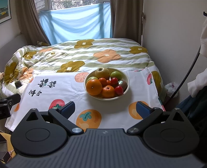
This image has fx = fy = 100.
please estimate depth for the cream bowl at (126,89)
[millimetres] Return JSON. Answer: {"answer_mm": 399}
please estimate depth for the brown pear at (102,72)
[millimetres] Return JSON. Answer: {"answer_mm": 426}
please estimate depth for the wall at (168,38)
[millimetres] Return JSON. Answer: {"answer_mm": 773}
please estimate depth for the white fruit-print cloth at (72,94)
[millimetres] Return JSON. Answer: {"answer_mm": 417}
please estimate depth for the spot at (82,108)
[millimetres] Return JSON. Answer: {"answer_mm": 364}
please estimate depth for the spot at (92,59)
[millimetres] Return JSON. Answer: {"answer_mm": 966}
